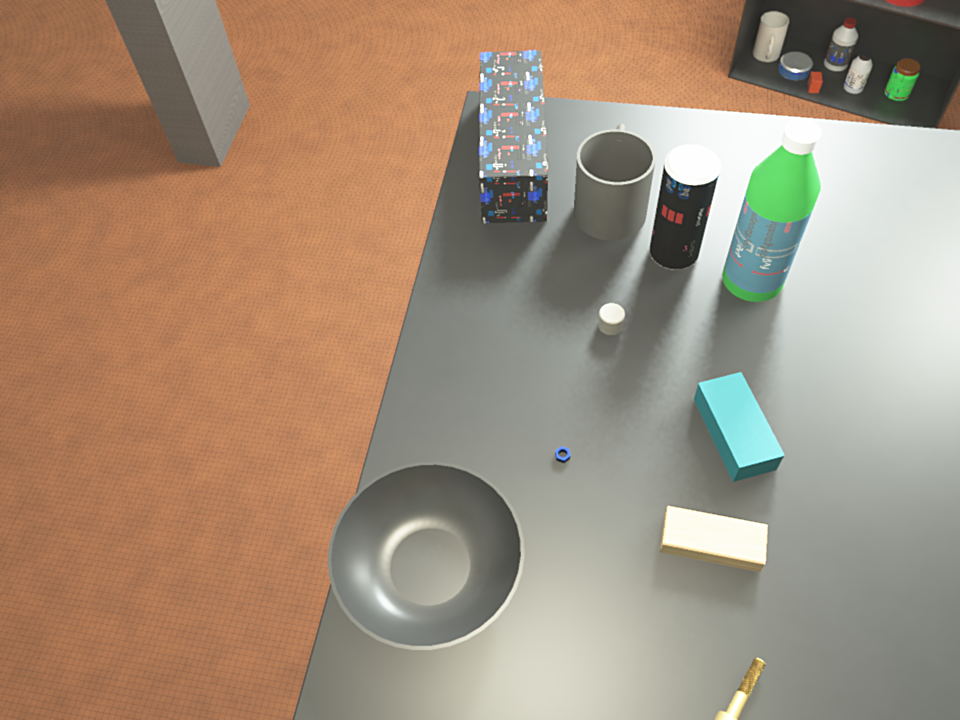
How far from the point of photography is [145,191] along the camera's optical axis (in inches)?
89.33

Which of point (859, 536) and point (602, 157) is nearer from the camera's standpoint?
point (859, 536)

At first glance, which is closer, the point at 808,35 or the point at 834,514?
the point at 834,514

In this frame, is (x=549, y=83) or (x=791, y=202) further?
(x=549, y=83)

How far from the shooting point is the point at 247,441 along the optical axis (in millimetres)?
1843

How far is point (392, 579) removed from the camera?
752 mm

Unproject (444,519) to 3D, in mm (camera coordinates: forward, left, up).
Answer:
(780, 32, -142)

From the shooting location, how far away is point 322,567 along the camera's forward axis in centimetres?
168.2

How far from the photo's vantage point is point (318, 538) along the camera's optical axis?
5.627 feet

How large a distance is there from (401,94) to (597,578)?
1.950m

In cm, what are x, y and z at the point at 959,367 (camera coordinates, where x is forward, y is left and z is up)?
(84.8, -46.5, -0.7)

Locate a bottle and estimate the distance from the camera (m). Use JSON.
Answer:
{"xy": [774, 215], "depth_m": 0.798}

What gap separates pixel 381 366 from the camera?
1933mm

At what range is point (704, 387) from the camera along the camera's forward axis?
0.814 m

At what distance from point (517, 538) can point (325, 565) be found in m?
1.037

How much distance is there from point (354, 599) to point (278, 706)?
3.130 feet

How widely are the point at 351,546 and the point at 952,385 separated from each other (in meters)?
0.586

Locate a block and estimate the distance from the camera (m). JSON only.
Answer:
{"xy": [714, 539], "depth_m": 0.741}

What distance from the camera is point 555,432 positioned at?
0.829m
